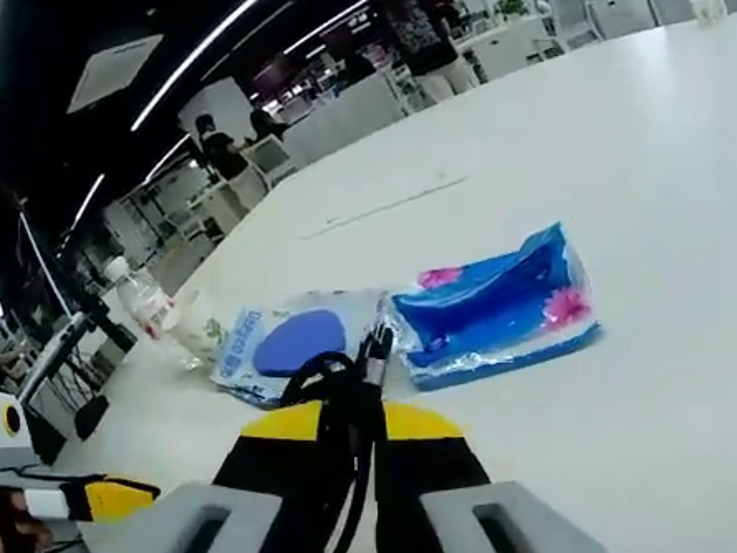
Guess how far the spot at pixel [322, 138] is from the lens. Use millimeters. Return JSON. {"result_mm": 1174}
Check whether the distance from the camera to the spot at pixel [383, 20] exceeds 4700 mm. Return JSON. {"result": false}
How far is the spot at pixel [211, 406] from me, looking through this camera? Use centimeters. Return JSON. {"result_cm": 33.1}
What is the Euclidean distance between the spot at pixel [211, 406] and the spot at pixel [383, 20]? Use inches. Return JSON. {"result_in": 109.3}
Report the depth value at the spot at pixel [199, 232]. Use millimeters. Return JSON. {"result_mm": 4227}
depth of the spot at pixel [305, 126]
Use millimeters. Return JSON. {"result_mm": 1179}
